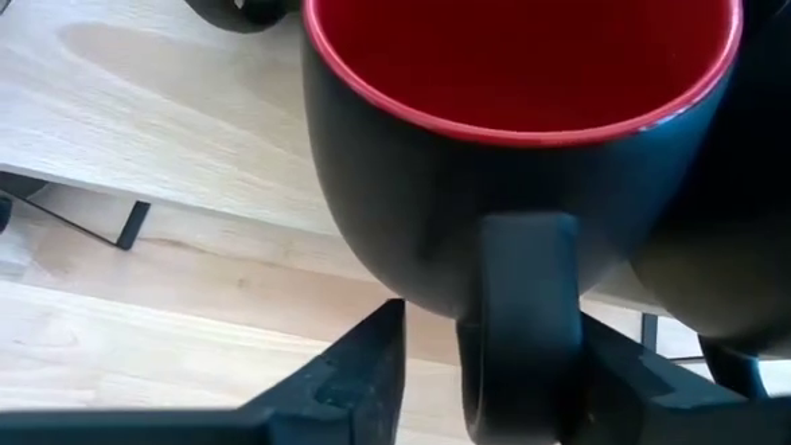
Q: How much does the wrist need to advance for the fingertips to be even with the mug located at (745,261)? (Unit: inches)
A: About 0.5 in.
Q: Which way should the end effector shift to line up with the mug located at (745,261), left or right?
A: Right.
